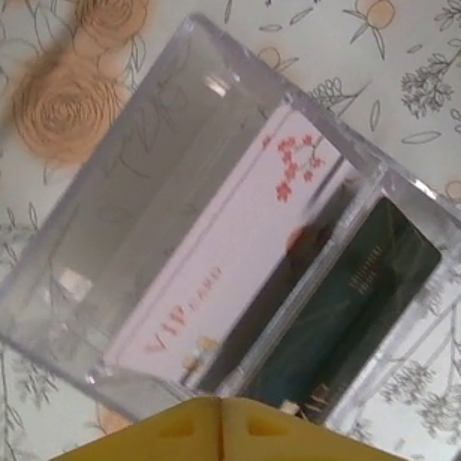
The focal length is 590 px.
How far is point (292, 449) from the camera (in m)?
0.07
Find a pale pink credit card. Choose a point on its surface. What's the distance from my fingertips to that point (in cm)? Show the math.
Where the fingertips would meet: pixel (221, 423), depth ≈ 9.4 cm
Pale pink credit card: pixel (289, 171), depth ≈ 16.6 cm
Forward = object depth - fingertip depth = 16.6 - 9.4 = 7.2 cm
Right of the fingertips ≈ 2.1 cm
Down from the fingertips ≈ -4.5 cm
Distance = √(forward² + right² + down²) = √(7.2² + 2.1² + (-4.5)²) = 8.7 cm
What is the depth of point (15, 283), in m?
0.22
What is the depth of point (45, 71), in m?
0.22
